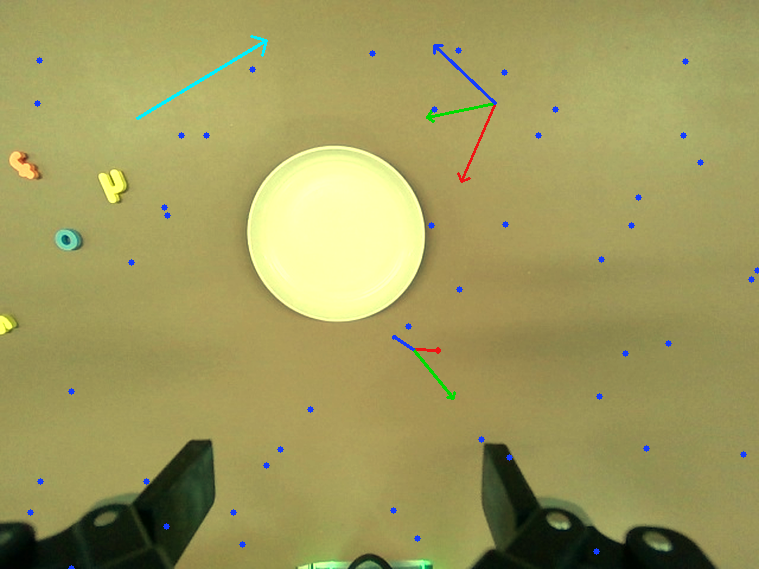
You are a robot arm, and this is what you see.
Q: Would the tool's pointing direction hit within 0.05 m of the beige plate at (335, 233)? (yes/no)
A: no
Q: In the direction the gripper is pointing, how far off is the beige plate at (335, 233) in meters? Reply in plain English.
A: 0.383 m in the pointing direction.
